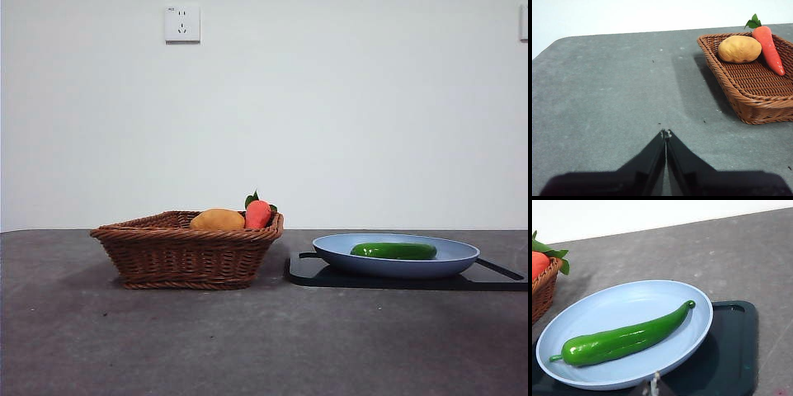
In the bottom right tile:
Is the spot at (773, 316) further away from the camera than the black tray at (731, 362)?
Yes

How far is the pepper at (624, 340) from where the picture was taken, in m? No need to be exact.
About 0.33 meters

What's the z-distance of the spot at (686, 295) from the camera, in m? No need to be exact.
About 0.40 meters

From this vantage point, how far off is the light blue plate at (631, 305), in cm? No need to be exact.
About 44 centimeters

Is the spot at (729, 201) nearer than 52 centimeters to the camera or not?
No

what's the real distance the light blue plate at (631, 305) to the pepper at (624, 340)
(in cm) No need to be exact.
About 11 centimeters

